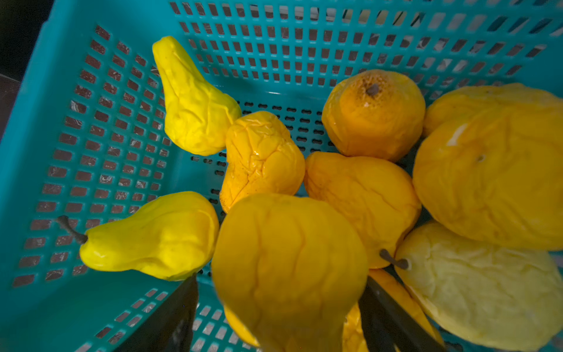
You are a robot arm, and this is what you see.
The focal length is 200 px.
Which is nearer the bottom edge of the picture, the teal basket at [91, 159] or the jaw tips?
The jaw tips
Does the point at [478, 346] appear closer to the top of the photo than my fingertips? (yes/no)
No
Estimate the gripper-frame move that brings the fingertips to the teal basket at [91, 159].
142 mm to the left, 30 mm up and 75 mm forward
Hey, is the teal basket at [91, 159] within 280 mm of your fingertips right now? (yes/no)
Yes
